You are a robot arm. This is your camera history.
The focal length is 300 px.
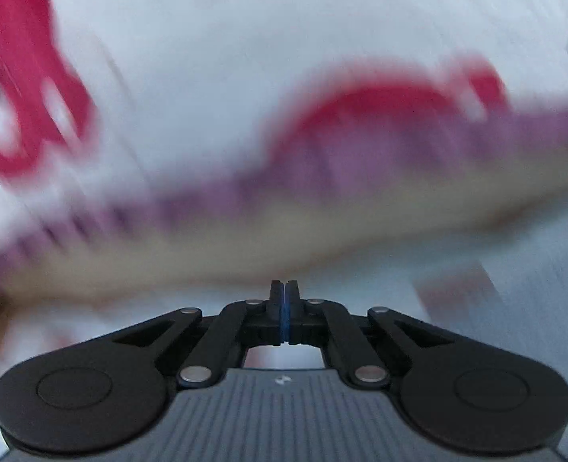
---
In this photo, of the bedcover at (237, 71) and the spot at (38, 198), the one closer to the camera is the bedcover at (237, 71).
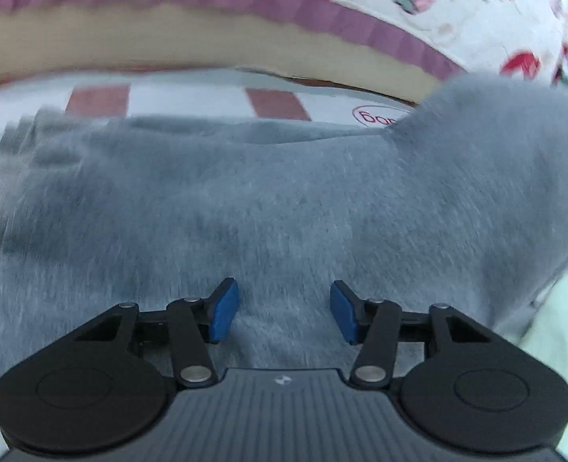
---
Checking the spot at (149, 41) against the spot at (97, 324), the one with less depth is the spot at (97, 324).
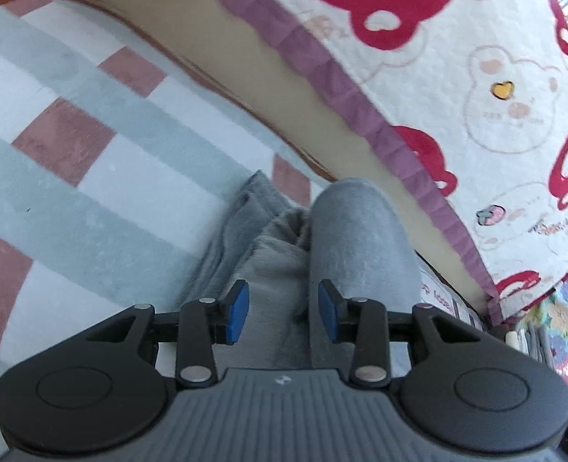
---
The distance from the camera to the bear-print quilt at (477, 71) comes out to 12.7 inches.
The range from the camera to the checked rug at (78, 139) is 7.2 inches.
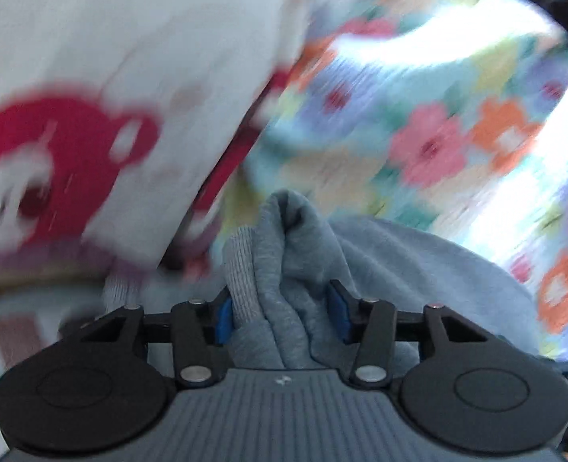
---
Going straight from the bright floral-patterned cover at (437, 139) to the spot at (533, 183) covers 7.3 inches.
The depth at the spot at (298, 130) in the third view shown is 16.8 inches.
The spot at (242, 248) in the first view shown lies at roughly 11.2 inches from the camera.
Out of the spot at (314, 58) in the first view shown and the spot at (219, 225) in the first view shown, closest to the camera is the spot at (314, 58) in the first view shown.
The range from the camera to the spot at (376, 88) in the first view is 7.3 inches.
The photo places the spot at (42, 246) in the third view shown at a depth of 5.4 inches.
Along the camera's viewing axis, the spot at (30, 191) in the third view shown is 5.6 inches out.
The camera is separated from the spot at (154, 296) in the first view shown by 12.3 inches.
